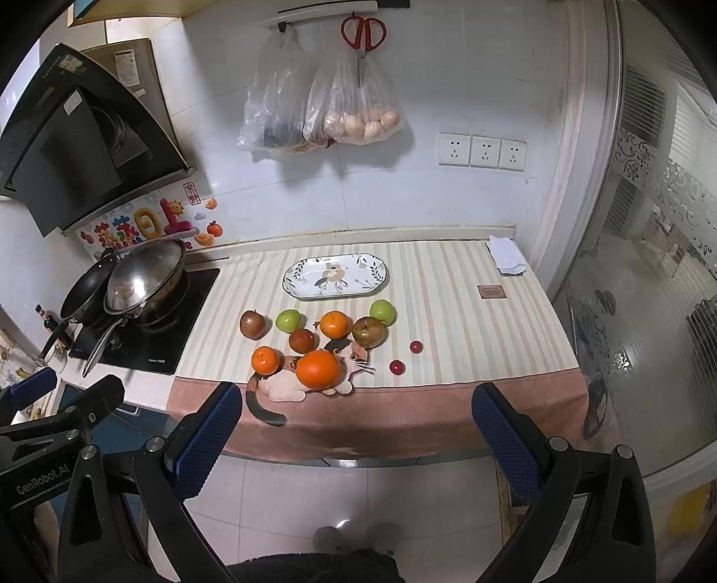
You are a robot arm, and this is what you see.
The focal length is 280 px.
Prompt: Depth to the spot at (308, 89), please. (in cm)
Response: approximately 44.4cm

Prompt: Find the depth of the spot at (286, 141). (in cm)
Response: approximately 52.0cm

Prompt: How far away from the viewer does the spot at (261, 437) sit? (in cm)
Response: approximately 53.4cm

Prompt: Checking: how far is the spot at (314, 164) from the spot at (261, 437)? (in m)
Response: approximately 0.687m

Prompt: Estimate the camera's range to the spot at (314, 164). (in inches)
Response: approximately 26.3in

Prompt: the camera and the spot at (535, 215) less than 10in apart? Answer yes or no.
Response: no

